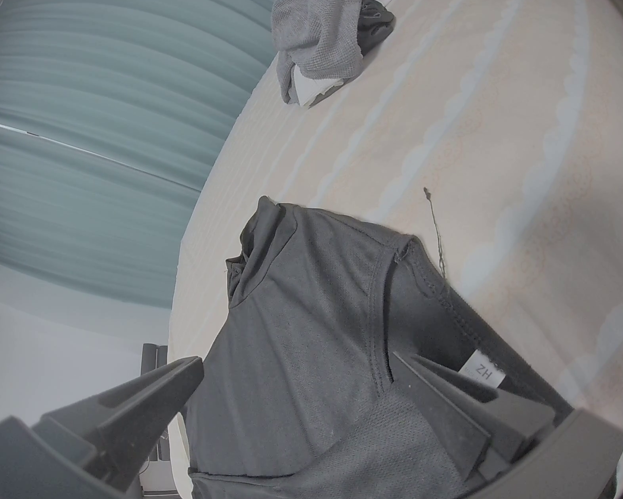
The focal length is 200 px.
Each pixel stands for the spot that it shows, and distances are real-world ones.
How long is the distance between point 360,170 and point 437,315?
13.3cm

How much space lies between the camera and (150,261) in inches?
63.94

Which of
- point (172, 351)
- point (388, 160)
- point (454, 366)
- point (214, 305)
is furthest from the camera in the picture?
point (172, 351)

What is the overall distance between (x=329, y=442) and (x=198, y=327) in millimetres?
417

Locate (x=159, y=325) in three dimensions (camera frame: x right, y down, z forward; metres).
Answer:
(-1.742, 0.880, 1.891)

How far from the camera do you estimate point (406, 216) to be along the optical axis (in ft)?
0.44

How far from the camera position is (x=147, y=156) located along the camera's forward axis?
42.08 inches

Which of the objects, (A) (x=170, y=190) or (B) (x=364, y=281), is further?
(A) (x=170, y=190)

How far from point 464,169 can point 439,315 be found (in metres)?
0.09

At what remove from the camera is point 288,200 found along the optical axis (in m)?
0.26

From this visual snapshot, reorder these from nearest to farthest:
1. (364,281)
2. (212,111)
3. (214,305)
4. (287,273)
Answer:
1. (364,281)
2. (287,273)
3. (214,305)
4. (212,111)

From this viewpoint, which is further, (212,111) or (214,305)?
(212,111)

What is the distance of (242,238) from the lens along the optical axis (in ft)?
0.96

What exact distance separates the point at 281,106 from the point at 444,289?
1.590ft

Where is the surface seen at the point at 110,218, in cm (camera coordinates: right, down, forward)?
(-161.5, -26.5, 119.1)

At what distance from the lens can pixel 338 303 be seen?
5.81 inches

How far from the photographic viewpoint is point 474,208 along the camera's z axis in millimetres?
101

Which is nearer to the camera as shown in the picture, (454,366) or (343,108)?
(454,366)

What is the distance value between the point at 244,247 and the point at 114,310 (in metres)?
2.55

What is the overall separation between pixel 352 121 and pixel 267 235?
16.3 cm

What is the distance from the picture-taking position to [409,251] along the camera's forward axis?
0.393 feet

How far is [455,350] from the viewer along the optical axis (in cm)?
8.6

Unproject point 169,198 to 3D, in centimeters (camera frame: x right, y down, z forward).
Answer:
(-108.0, -39.8, 133.2)
